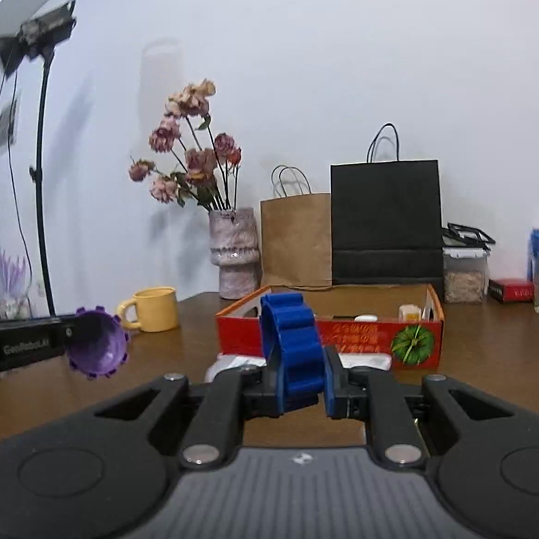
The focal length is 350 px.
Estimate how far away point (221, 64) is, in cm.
91.8
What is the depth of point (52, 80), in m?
1.206
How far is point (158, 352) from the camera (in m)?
0.554
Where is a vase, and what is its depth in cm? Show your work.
Location: (235, 248)
Endpoints: (210, 256), (259, 251)
Span in pixels = √((259 − 210)² + (256 − 251)²) = 49 px
True span ≈ 13.0 cm
Distance = focal length × true span / span in pixels = 350 × 13.0 / 49 = 92.9 cm
